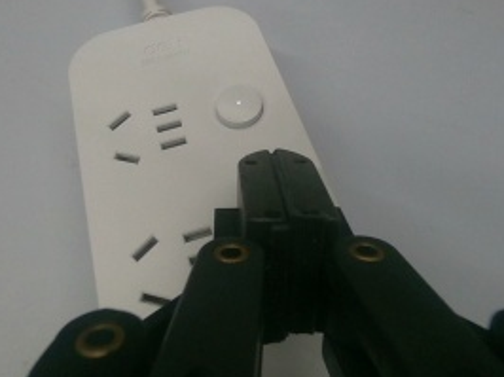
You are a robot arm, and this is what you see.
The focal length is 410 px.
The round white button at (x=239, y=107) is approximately 0.5 inches in width.
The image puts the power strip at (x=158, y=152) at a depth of 4.7 inches.
